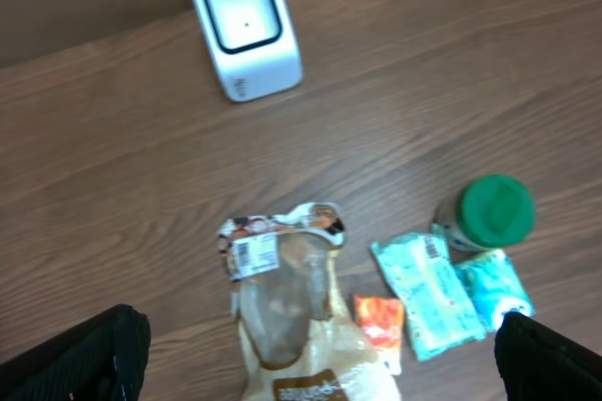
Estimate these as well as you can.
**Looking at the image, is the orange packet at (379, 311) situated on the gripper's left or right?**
Right.

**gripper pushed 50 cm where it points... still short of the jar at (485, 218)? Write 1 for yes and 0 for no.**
0

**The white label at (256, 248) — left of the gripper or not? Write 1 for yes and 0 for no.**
1

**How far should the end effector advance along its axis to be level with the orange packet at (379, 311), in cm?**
Around 21.0 cm.

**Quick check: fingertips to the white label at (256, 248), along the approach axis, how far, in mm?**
Around 245 mm.

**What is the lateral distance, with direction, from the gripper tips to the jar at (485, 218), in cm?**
14.8 cm right.

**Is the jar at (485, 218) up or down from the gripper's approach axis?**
Down.

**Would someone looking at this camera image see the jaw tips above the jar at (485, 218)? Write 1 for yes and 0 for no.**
0.

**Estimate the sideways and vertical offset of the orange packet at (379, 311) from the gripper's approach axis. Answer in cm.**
6.1 cm right, 19.2 cm down.

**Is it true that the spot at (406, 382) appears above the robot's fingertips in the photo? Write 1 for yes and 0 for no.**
0.

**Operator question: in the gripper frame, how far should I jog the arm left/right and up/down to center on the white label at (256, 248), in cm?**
6.4 cm left, 14.0 cm down.

